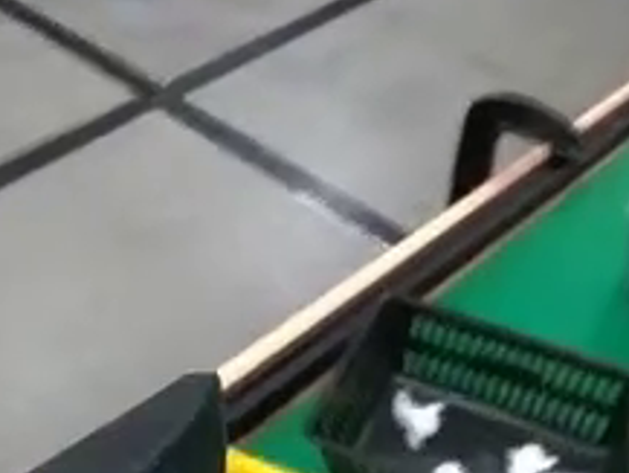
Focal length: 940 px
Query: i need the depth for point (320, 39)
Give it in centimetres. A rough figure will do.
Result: Its depth is about 249 cm.
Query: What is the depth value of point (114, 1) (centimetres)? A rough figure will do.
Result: 260 cm from the camera.
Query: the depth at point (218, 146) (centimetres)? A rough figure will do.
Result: Roughly 210 cm.
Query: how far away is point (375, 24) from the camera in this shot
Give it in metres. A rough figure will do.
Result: Close to 2.58 m.
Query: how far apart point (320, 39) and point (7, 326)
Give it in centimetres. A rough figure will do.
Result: It's about 122 cm.
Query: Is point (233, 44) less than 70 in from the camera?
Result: nope
